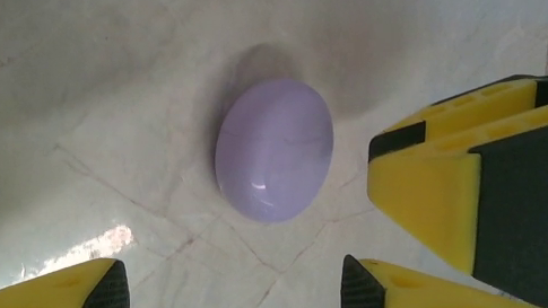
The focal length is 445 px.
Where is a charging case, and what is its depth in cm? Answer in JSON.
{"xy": [274, 148], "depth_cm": 13.9}
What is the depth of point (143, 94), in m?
0.124
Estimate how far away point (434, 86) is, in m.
0.268
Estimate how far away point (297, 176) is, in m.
0.150
